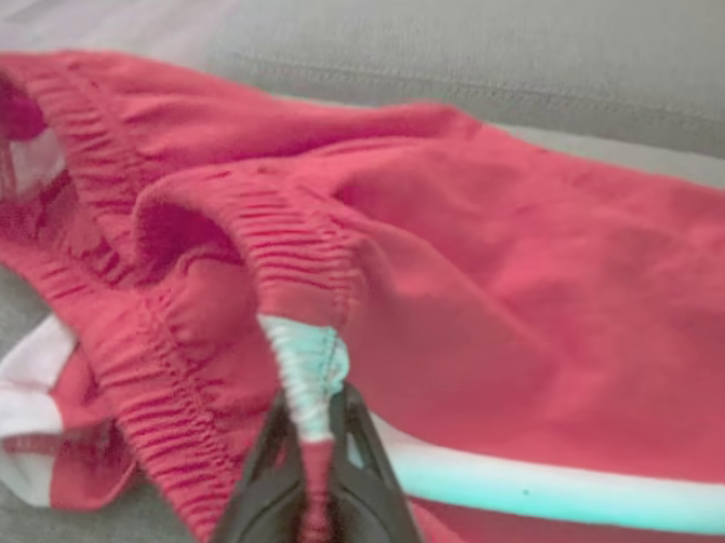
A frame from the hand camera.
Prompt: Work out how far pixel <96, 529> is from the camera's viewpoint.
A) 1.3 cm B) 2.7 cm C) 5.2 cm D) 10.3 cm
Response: D)

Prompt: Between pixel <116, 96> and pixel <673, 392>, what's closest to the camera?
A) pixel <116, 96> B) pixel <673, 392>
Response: B)

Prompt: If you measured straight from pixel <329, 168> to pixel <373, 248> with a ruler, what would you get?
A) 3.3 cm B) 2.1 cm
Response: A)

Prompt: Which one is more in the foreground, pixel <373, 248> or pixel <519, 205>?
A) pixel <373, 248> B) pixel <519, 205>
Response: A)

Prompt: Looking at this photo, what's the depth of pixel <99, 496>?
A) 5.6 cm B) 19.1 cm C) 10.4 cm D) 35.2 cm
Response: C)

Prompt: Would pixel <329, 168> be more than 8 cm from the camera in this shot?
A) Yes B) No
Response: A)

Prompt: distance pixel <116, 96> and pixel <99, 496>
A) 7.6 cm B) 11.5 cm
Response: B)

